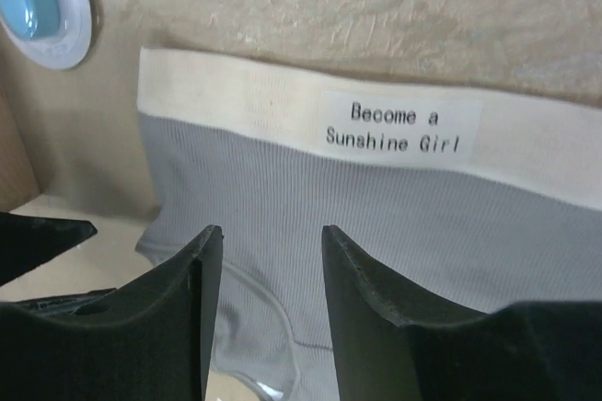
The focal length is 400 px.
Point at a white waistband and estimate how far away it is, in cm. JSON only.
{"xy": [573, 153], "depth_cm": 15.0}
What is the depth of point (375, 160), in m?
0.181
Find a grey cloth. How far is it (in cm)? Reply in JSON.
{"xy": [497, 246], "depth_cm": 17.7}
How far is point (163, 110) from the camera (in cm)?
21.3
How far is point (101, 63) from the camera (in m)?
0.215
